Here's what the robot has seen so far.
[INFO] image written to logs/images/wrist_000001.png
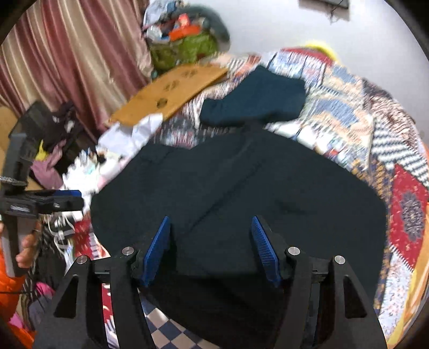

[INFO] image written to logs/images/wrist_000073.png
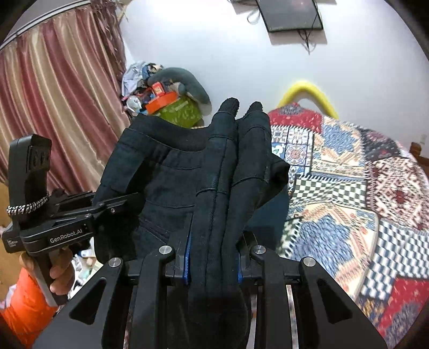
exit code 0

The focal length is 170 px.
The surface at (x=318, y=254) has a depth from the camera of 0.197 metres.
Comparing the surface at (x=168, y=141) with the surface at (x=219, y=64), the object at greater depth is the surface at (x=219, y=64).
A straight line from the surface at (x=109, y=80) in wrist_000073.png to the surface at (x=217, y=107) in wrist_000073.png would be 1.196 metres long.
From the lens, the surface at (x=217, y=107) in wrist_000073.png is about 1.456 metres away.
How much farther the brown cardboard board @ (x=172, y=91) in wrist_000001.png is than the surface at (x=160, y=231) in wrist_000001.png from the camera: 0.503 metres.
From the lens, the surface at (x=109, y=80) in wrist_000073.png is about 1.272 metres away.
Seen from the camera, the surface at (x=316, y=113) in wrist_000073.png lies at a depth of 0.470 metres.
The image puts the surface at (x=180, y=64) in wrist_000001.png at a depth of 1.271 metres.
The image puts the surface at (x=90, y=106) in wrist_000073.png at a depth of 1.140 metres.
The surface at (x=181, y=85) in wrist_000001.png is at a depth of 0.614 metres.
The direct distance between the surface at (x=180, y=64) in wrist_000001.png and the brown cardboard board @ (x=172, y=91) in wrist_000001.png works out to 0.990 metres.
